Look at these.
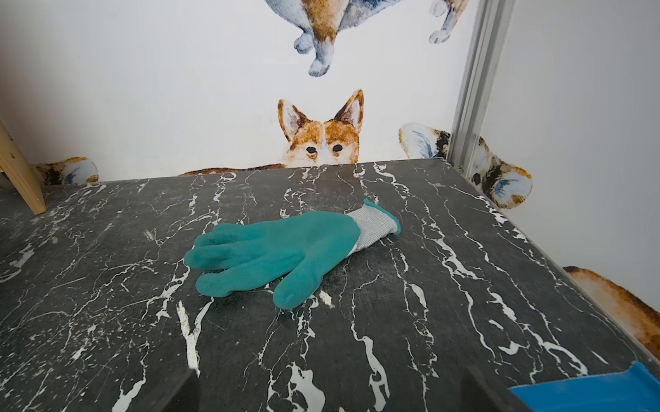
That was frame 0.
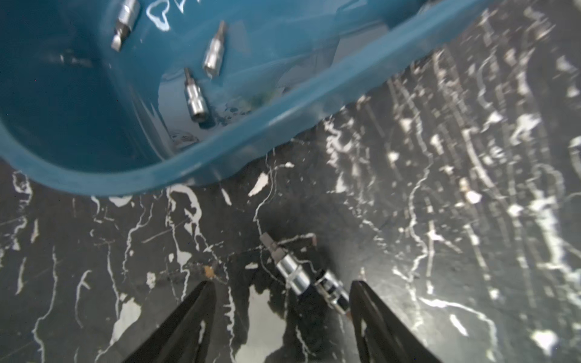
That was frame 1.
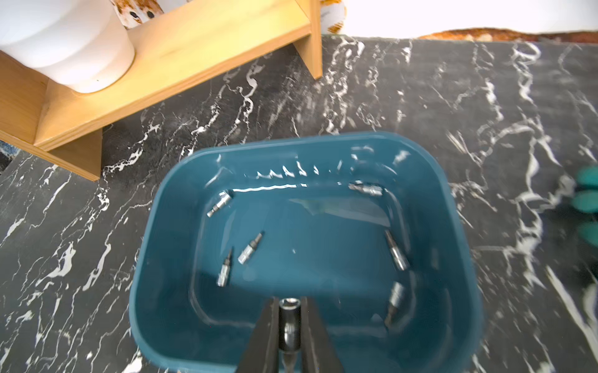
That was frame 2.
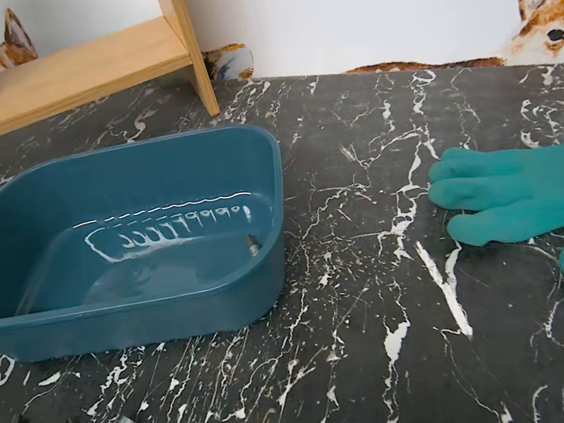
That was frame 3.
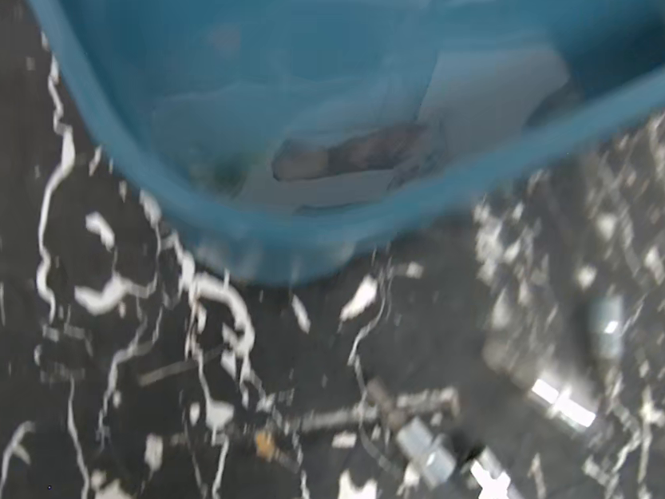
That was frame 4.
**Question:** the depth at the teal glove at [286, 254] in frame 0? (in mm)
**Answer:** 281 millimeters.

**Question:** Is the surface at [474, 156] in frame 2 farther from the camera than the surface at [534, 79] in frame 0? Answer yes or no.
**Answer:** No.

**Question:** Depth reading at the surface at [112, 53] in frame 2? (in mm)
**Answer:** 257 millimeters.

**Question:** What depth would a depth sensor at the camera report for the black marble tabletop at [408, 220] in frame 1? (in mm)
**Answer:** 114 millimeters.

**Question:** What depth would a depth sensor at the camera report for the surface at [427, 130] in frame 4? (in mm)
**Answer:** 198 millimeters.

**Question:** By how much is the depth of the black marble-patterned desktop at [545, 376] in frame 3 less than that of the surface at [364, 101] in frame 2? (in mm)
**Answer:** 73 millimeters.

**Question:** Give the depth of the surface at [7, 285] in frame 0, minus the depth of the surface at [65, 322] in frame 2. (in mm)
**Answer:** 45 millimeters.

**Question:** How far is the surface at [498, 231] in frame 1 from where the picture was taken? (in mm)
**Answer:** 112 millimeters.

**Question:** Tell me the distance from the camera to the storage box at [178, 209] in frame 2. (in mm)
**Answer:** 216 millimeters.

